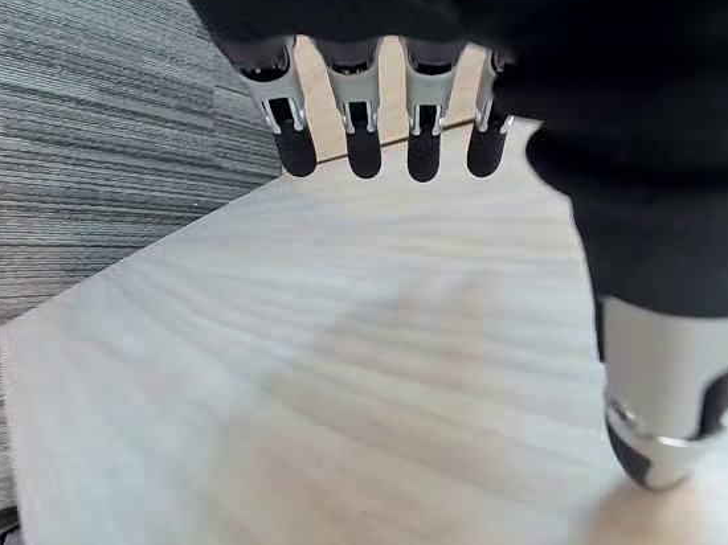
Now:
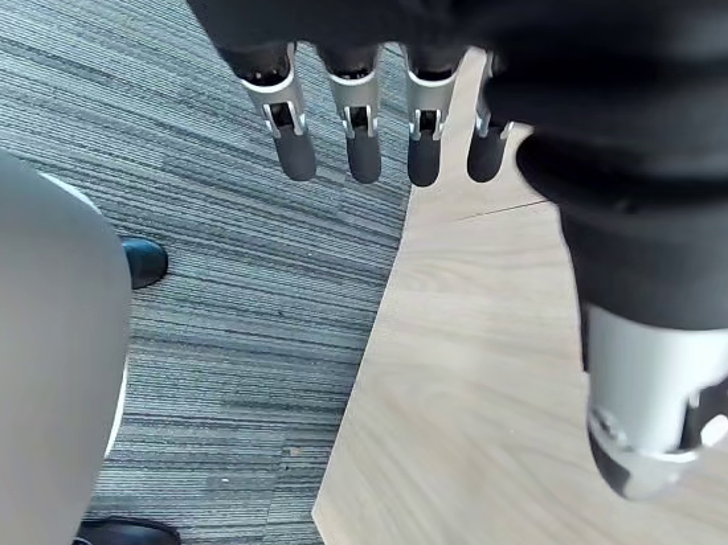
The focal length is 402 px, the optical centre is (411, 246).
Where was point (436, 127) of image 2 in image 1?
on the gripper
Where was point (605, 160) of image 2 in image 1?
on the gripper
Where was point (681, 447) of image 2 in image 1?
on the gripper
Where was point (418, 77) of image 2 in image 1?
on the gripper
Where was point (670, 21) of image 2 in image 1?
on the gripper
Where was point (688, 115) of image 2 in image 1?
on the gripper
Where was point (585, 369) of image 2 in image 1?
on the gripper
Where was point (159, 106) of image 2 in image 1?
out of view
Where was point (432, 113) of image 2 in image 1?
on the gripper
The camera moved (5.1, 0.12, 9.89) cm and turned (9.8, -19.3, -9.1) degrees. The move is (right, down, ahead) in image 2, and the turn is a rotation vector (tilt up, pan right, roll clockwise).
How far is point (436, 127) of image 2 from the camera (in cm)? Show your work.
Same point in image 1: it moves with the camera, so can't triangulate
Depth by eye ≈ 15.3 cm
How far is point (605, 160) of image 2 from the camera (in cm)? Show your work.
Same point in image 1: it moves with the camera, so can't triangulate
Depth by eye ≈ 5.1 cm
